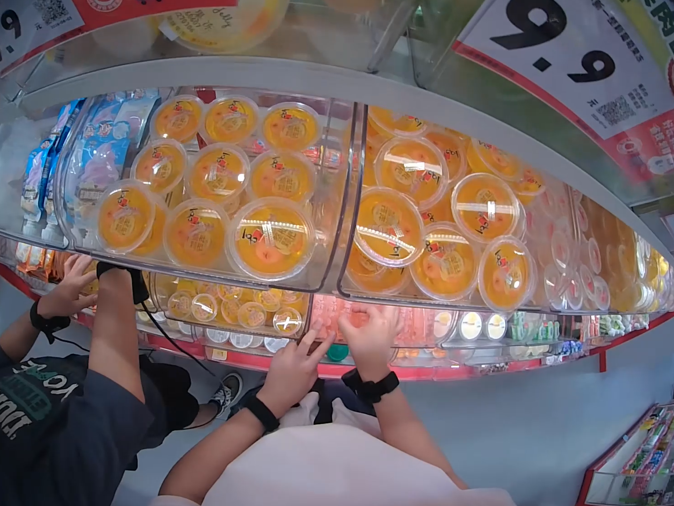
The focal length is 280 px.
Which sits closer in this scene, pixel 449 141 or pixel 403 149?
pixel 403 149

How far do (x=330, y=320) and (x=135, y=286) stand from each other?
0.318 metres

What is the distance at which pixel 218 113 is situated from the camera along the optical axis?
0.279 meters

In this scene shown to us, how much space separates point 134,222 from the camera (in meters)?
0.207

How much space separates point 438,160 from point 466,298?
135 mm

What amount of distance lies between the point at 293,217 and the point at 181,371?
82.5 cm

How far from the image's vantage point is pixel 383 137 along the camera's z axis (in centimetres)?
24.9

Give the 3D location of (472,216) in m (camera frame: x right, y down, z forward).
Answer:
(0.132, -0.036, 0.246)

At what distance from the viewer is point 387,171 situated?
250mm

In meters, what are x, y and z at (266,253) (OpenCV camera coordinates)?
(-0.058, 0.001, 0.224)

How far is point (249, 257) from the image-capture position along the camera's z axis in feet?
0.724

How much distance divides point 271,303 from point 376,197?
10.87 inches

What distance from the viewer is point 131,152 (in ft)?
0.881

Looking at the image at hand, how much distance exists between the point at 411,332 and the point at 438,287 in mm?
277

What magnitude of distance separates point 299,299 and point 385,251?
10.91 inches

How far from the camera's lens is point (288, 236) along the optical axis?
0.232m

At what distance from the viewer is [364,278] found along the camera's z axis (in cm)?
25.7

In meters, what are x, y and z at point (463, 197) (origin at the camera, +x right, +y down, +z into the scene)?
(0.125, -0.055, 0.252)

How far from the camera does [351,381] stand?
1.366 ft
